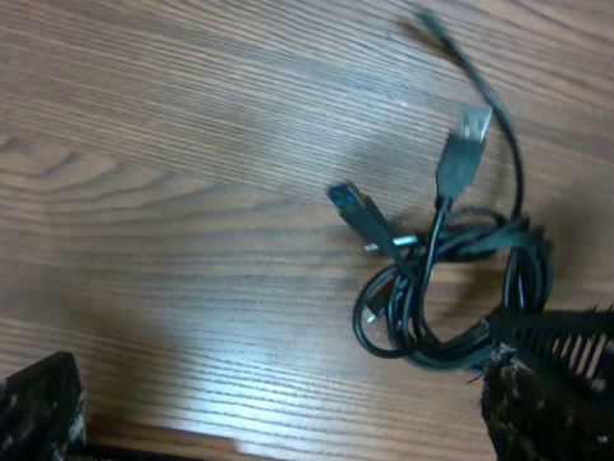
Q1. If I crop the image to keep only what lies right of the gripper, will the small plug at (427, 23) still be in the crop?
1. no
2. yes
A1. 2

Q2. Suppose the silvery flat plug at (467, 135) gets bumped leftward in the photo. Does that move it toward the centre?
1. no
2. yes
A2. 2

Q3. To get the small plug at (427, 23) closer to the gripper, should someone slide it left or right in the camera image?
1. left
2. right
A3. 1

